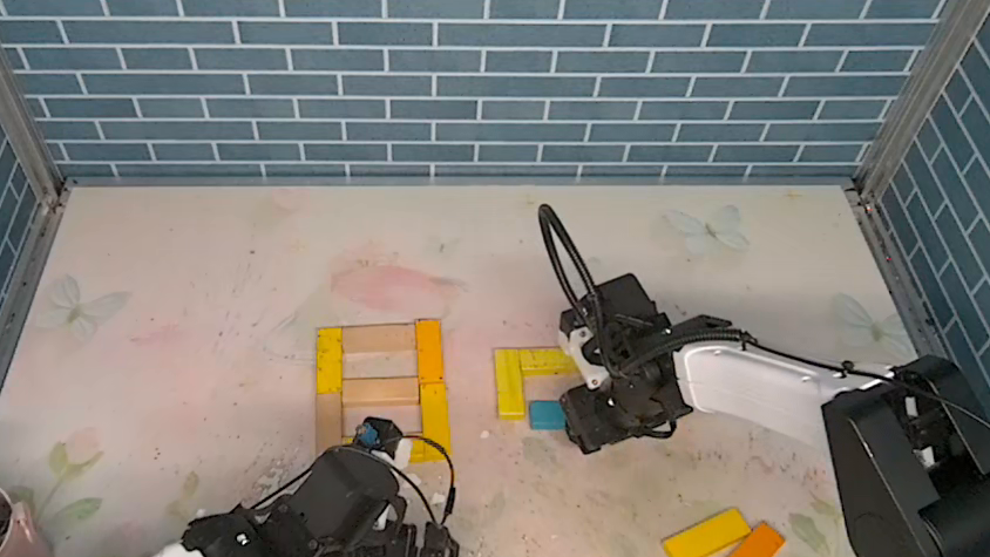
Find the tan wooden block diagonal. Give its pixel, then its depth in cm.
(354, 388), 101.1 cm
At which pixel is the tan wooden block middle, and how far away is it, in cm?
(331, 413), 98.9 cm
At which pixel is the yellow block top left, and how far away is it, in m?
(330, 342), 1.044 m
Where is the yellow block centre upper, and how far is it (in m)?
(435, 407), 0.994 m
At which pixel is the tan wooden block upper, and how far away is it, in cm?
(358, 339), 105.6 cm
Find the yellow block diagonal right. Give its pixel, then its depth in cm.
(713, 535), 90.2 cm
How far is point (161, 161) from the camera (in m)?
1.253
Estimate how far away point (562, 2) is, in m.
1.051
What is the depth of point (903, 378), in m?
0.551
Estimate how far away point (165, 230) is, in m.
1.187
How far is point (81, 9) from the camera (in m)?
1.053
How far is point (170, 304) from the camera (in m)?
1.107
